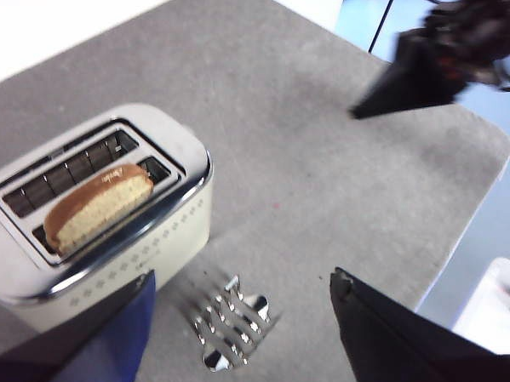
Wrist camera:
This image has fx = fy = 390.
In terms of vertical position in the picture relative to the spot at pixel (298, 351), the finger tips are further up.
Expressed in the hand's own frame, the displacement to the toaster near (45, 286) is 6.8 inches left, 4.5 inches down and 7.0 inches forward.
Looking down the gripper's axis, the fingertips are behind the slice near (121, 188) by 8.9 inches.
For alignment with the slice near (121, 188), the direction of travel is left.
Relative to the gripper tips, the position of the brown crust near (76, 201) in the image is higher.
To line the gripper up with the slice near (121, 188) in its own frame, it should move 4.5 inches left and 1.6 inches down.
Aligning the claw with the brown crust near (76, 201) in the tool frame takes 5.6 inches left and 1.6 inches down.
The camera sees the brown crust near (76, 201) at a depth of 12.9 inches.
